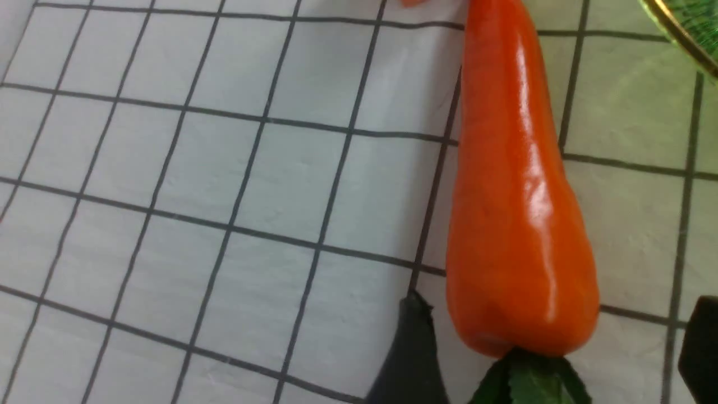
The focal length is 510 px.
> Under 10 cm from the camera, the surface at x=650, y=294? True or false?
false
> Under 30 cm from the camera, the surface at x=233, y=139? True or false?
true
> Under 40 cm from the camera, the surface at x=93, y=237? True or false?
true
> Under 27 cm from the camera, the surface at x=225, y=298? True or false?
true
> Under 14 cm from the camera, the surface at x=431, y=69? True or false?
false
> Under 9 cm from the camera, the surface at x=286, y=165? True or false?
false
